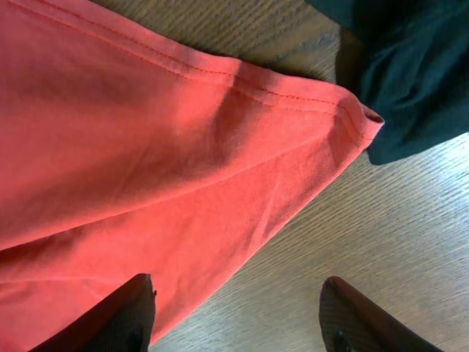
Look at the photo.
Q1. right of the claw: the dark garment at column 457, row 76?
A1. Yes

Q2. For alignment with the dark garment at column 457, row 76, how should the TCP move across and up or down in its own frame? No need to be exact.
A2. Right 10 centimeters; up 5 centimeters

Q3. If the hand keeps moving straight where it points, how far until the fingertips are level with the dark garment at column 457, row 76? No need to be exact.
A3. Approx. 7 centimeters

